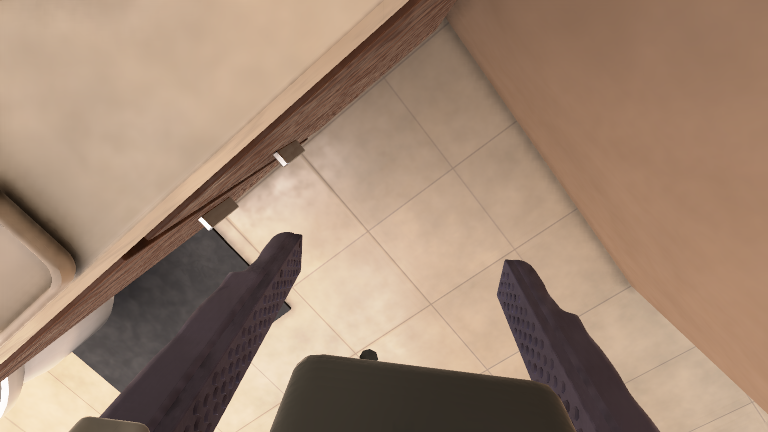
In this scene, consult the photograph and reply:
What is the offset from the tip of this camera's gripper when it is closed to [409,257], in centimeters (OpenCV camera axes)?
(6.8, 10.1, 103.2)

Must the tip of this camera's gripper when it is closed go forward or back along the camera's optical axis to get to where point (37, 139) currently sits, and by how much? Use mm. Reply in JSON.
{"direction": "forward", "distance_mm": 26}

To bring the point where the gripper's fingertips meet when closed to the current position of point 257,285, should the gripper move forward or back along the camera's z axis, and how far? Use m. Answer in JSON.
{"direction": "back", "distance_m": 0.044}

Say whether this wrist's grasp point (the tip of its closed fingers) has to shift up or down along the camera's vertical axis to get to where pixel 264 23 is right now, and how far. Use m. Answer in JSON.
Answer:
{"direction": "up", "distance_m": 0.101}

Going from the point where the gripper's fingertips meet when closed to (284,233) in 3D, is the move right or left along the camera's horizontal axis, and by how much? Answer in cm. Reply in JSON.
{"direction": "left", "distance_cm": 4.6}

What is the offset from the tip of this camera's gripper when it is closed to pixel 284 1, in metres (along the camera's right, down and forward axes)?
(-0.048, -0.108, 0.001)

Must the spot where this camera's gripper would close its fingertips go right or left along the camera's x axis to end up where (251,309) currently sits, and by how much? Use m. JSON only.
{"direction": "left", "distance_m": 0.043}

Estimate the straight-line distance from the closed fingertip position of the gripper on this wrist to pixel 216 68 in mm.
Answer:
117

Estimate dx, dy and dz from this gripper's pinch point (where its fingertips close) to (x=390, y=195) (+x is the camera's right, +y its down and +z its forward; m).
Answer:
(0.011, -0.077, 0.973)

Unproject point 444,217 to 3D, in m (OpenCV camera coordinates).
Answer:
(0.170, 0.004, 1.154)

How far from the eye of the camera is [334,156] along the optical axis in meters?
1.113

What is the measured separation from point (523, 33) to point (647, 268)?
0.572 m

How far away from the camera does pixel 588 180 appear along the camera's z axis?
780 mm

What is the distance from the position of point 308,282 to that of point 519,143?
72.3cm

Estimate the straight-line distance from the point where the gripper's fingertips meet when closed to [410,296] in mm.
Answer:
1100

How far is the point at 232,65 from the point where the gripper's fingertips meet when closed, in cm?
11.2

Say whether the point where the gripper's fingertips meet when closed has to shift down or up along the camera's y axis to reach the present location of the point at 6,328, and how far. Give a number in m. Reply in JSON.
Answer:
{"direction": "down", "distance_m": 0.039}

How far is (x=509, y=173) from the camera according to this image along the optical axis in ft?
3.622

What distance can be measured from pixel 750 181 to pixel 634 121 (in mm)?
134

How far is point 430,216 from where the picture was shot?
1.155 meters
